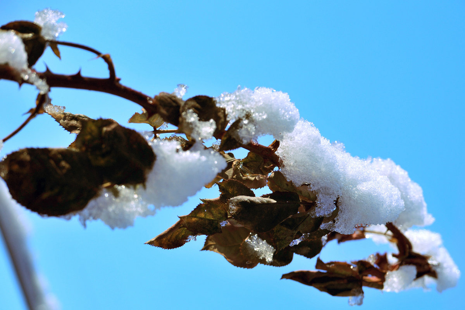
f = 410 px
(1) Give an estimate of the overall length of the snow clump @ [158, 187].
Solution: 6.1 cm.
(2) For my lab report, what is the width of the dried leaf @ [115, 151]?
Solution: 2.1 cm.
